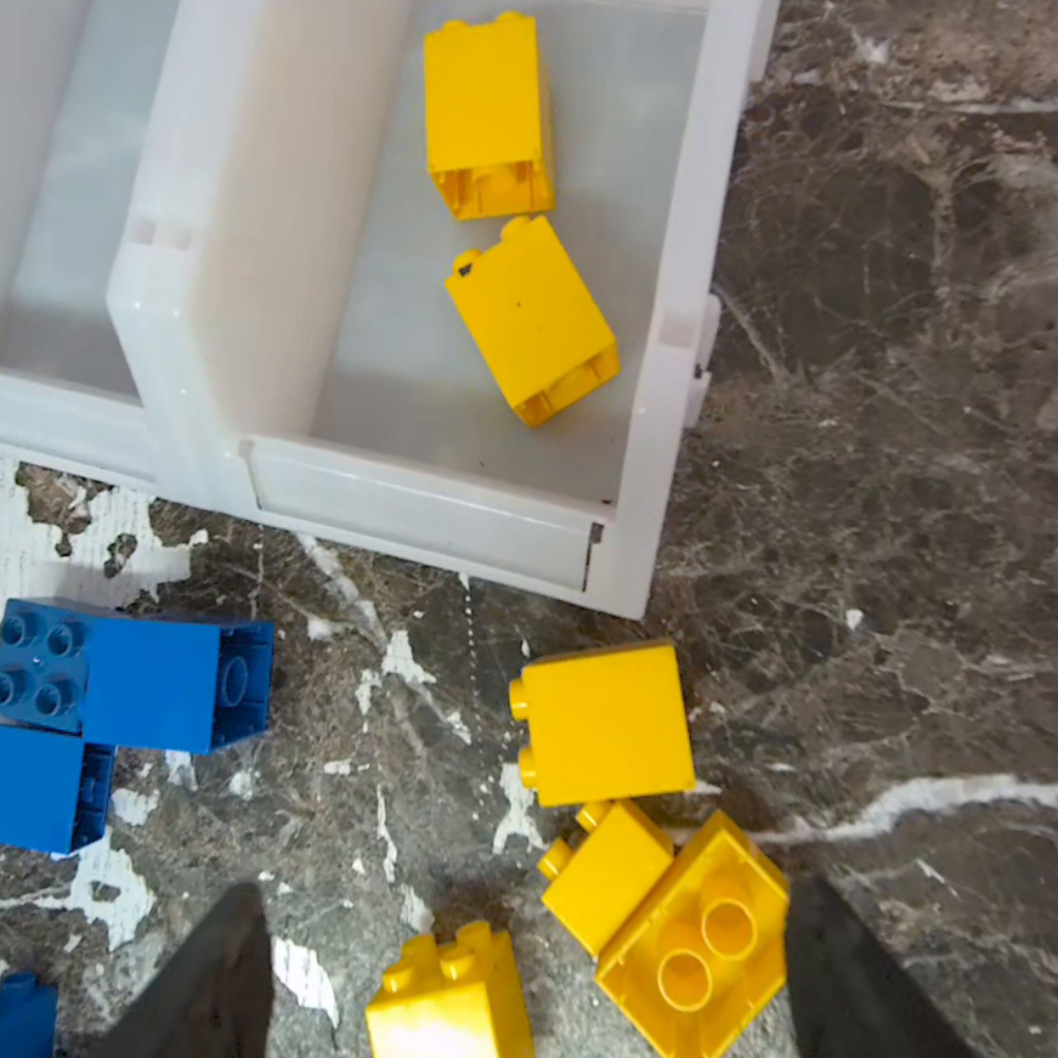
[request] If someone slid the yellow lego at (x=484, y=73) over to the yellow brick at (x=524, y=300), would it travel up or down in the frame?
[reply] down
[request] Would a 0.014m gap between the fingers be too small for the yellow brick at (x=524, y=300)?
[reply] yes
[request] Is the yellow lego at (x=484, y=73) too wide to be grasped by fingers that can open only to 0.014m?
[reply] yes
